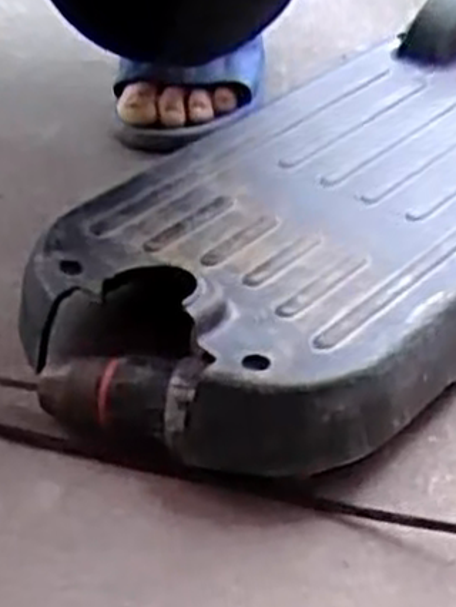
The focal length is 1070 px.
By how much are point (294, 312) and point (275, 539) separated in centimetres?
11.8

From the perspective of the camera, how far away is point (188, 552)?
0.520 metres

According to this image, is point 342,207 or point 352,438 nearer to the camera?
point 352,438

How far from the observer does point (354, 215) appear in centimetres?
63.7

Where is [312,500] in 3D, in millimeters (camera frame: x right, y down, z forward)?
(44, 102, 548)

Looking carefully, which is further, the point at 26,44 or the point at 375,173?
the point at 26,44

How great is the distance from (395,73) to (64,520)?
42.4 centimetres

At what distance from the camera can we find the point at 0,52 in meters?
0.880

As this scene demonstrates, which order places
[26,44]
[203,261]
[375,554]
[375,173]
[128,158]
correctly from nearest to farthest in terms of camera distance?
[375,554]
[203,261]
[375,173]
[128,158]
[26,44]

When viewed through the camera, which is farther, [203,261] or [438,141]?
[438,141]

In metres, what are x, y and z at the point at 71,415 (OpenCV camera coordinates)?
(-0.082, 0.059, 0.566)

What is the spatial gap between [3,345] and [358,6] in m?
0.520

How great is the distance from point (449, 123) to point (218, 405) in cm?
31.1

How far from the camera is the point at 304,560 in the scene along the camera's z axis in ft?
1.687

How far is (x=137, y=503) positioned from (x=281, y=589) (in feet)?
0.292

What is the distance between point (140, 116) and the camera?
0.794 m

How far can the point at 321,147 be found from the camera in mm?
697

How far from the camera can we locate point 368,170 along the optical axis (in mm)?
675

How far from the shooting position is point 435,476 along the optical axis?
0.560m

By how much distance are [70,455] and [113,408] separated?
0.039 m

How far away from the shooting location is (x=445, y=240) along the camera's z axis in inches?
24.22

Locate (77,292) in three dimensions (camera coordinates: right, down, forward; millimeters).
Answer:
(-79, -5, 568)

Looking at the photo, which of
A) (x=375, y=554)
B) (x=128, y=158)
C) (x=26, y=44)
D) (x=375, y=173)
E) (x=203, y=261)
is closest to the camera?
(x=375, y=554)
